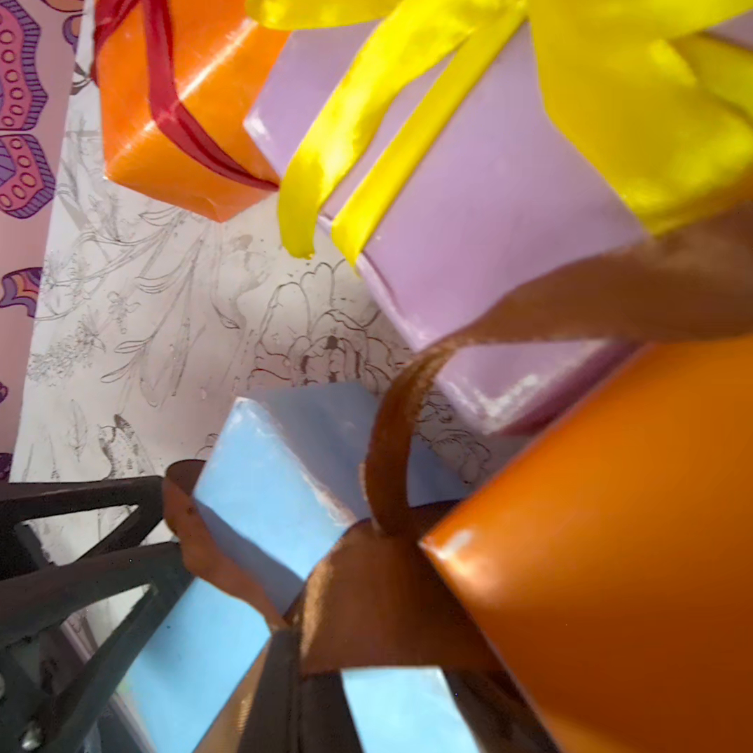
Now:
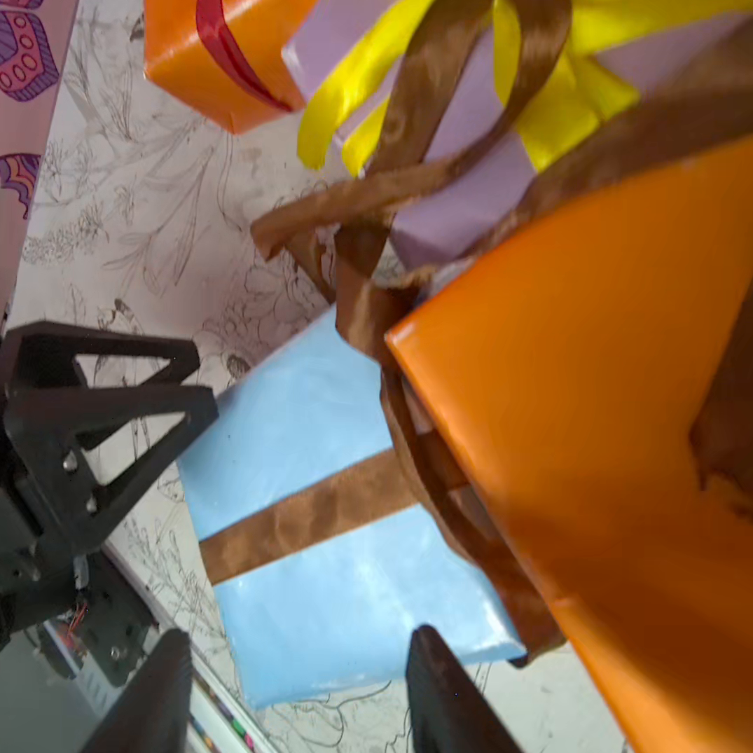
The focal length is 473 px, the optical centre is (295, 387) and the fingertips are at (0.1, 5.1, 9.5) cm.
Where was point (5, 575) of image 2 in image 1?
out of view
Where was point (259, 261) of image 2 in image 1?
[260, 366]
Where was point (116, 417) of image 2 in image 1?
[51, 614]
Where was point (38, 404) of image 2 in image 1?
out of view
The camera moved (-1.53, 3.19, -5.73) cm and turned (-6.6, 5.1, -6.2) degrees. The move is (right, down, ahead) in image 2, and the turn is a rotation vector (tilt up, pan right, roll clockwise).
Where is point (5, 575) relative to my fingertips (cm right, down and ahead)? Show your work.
Match in image 1: out of view, so can't triangulate
Depth ≈ 18.1 cm
Right of the camera ≈ -11.1 cm
Down from the camera ≈ 6.7 cm
From the fingertips = (right, down, depth) - fingertips = (-11.1, 6.7, 18.1) - (0.1, 5.1, 9.5) = (-11.2, 1.6, 8.6) cm
Would the fingertips close on that exact spot? no
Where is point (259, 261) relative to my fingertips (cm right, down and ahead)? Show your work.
Match in image 1: (260, 366)
Lens distortion: small, but non-square pixels can throw off triangulation
Depth ≈ 31.5 cm
Right of the camera ≈ -2.4 cm
Down from the camera ≈ -7.8 cm
From the fingertips = (right, down, depth) - fingertips = (-2.4, -7.8, 31.5) - (0.1, 5.1, 9.5) = (-2.5, -12.9, 22.0) cm
Would the fingertips close on that exact spot? no
